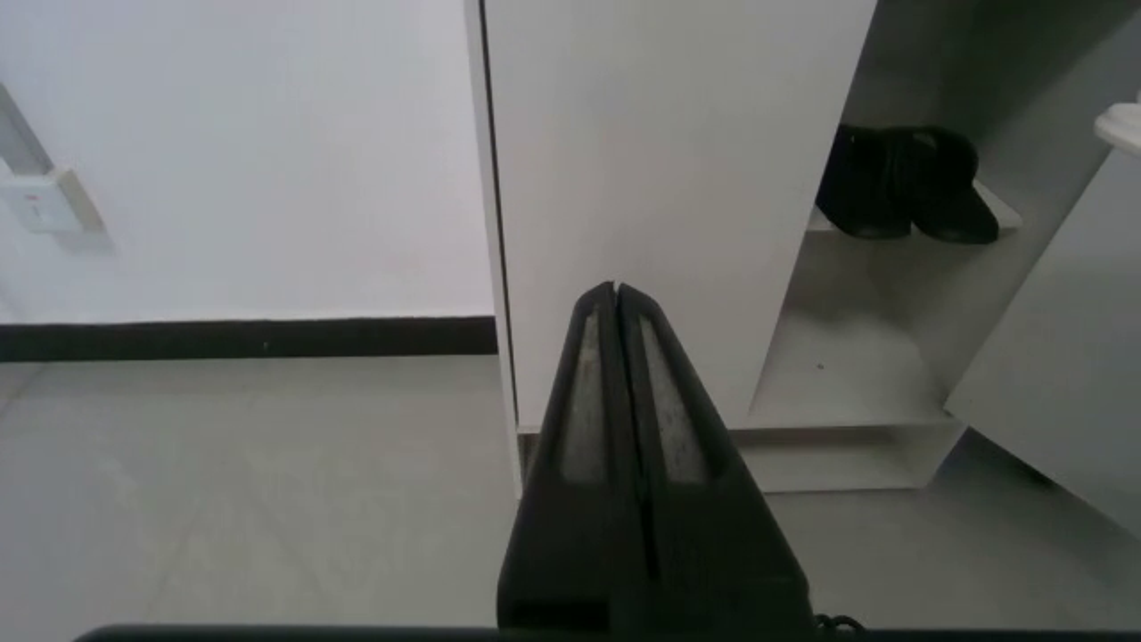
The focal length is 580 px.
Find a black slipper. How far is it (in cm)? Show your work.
Pixel: (933, 154)
Edge pixels: (893, 191), (972, 182)
Size in pixels = √((972 - 893)² + (191 - 182)²) = 80 px
Real size ≈ 9.0 cm
Depth = focal length · real size / size in pixels = 580 · 9.0 / 80 = 65.2 cm
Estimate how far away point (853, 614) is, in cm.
68.2
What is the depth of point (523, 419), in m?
0.67
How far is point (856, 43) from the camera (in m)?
0.41
